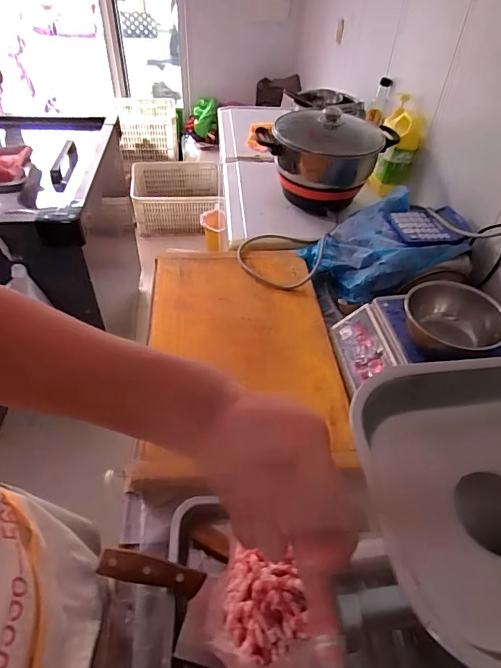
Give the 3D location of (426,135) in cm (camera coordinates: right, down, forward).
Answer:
(48.7, -55.0, 118.1)

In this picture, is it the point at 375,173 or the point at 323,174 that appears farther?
the point at 375,173

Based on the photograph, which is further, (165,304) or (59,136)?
(59,136)

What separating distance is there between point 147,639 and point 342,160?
3.498ft

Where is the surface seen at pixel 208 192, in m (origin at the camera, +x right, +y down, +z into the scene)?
(-0.268, -0.905, 2.722)

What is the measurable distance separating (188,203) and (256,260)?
1708 mm

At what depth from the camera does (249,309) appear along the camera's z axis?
92.0 centimetres

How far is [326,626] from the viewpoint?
27.7cm

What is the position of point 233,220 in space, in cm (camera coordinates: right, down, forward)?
(-6.6, -44.7, 168.7)

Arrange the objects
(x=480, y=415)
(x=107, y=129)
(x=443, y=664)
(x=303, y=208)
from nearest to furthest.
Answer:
(x=480, y=415), (x=443, y=664), (x=303, y=208), (x=107, y=129)

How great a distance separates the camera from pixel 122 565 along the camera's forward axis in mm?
519

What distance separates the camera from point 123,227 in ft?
8.527

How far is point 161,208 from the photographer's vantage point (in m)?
2.592

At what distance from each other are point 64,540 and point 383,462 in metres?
0.487

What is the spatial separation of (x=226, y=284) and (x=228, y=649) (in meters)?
0.740

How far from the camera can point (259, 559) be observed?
42.2 centimetres

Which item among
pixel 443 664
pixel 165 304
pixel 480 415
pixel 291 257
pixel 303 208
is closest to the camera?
pixel 480 415

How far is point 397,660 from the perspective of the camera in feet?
1.686

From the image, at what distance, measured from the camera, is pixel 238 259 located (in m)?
1.049

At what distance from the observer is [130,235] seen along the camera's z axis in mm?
2595

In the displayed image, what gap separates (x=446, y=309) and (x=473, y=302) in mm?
43

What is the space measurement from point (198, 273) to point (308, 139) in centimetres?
48.5

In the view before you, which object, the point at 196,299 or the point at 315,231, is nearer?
the point at 196,299
